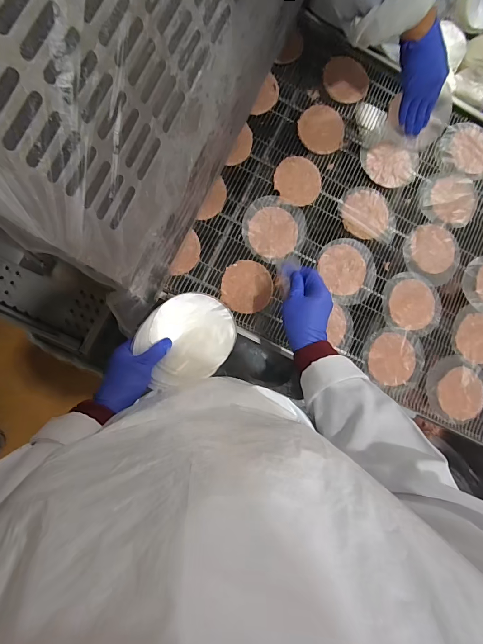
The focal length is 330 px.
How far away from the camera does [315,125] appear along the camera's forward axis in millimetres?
636

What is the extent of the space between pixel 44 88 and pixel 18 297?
0.736 meters

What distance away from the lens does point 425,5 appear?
0.457 m

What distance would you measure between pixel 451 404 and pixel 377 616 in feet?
1.937

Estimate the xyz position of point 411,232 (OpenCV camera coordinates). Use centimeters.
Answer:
(33.1, -17.4, 64.5)

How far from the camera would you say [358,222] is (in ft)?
2.059

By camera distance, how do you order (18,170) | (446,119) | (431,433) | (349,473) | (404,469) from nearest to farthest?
(349,473) → (18,170) → (404,469) → (446,119) → (431,433)

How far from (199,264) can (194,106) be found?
257 mm

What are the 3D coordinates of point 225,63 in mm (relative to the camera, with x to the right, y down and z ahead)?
(-19, -310, 397)

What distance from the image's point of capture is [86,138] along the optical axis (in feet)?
0.942

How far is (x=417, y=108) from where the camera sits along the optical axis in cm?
59.4

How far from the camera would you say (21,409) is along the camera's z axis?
1620 mm

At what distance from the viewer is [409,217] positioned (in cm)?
64.9

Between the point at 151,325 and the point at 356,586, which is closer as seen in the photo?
the point at 356,586

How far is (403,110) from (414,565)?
2.302 ft

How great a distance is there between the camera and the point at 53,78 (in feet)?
0.829

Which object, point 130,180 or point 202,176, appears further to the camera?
point 202,176

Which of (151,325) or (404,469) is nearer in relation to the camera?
(404,469)

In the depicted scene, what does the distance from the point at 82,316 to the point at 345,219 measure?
68.0cm

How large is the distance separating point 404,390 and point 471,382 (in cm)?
13.3

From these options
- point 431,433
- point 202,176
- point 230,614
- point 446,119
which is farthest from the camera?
point 431,433

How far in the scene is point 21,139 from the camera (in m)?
0.249

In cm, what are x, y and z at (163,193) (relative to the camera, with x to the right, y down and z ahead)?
(-8.9, -14.6, 37.9)
